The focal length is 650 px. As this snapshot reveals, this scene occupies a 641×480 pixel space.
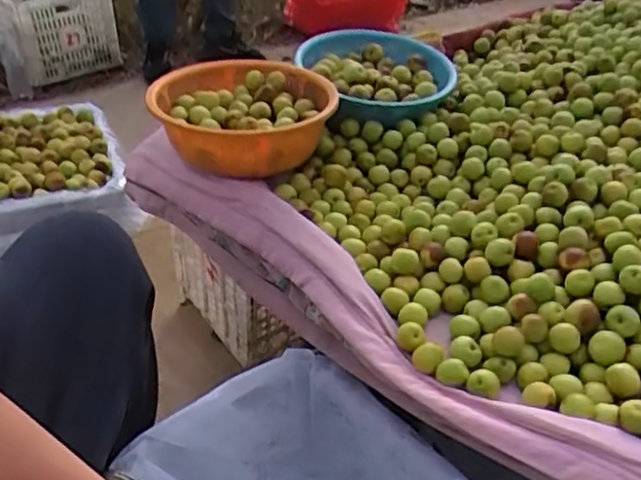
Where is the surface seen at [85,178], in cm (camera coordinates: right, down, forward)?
(-44.9, -11.8, 126.3)

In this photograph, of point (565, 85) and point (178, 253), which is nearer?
point (565, 85)

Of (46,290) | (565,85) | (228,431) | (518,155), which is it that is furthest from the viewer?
(565,85)

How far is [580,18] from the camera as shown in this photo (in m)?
1.200

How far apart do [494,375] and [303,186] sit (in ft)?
1.395

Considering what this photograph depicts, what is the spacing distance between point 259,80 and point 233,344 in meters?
0.464

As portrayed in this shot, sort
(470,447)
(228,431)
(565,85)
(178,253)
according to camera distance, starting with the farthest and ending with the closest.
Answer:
(178,253)
(565,85)
(228,431)
(470,447)

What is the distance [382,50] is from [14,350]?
0.726 metres

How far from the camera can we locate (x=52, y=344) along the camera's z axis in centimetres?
61.8

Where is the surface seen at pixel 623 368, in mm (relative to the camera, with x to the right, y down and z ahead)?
(294, 125, 621)

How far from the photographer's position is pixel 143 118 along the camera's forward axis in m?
2.265

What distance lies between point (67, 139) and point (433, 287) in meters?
0.935

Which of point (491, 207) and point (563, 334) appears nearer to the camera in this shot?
point (563, 334)

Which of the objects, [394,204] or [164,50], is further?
[164,50]

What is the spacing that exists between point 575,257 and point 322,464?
438mm

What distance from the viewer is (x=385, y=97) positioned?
971mm

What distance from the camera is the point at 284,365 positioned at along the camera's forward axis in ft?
2.740

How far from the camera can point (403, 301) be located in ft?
2.462

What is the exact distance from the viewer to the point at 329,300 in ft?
2.493

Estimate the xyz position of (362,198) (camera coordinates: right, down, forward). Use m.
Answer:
(0.060, -0.060, 0.935)

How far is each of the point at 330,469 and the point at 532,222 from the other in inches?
16.76

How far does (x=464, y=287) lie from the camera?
2.465ft

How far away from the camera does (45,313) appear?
0.621 meters
